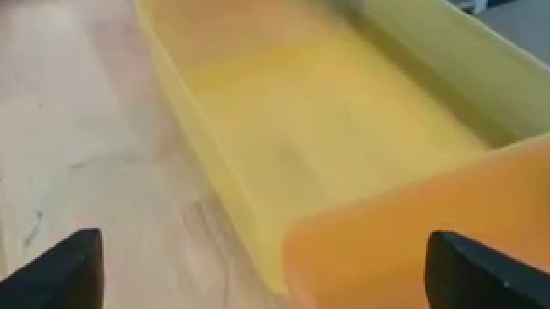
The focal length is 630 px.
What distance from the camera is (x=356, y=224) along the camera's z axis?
0.277 m

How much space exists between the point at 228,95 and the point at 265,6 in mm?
81

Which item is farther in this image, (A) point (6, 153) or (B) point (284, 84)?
(B) point (284, 84)

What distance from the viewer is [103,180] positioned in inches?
15.02

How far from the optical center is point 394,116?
41.9 centimetres

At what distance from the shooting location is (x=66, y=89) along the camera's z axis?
0.459 metres

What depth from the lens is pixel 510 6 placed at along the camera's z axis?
7.330ft

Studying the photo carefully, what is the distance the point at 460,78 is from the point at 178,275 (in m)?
0.218

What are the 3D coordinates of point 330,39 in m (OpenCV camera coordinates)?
(0.042, -0.090, 0.495)

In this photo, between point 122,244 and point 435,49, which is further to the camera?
point 435,49

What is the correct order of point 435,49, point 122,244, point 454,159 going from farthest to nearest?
1. point 435,49
2. point 454,159
3. point 122,244

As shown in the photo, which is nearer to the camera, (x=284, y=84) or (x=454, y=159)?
(x=454, y=159)

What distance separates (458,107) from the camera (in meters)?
0.412

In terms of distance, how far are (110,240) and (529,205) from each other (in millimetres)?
220

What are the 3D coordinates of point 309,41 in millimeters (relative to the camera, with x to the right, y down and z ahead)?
(25, -88, 493)

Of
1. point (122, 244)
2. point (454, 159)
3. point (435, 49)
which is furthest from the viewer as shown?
point (435, 49)

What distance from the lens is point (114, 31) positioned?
0.528 m

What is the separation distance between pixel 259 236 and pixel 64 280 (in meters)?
0.205

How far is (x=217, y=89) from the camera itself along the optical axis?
45.2cm

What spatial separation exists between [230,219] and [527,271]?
0.269 metres

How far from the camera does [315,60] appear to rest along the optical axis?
476mm

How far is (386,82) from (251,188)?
0.138 meters

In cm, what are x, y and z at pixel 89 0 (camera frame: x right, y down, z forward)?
(-17.7, -14.6, 57.7)
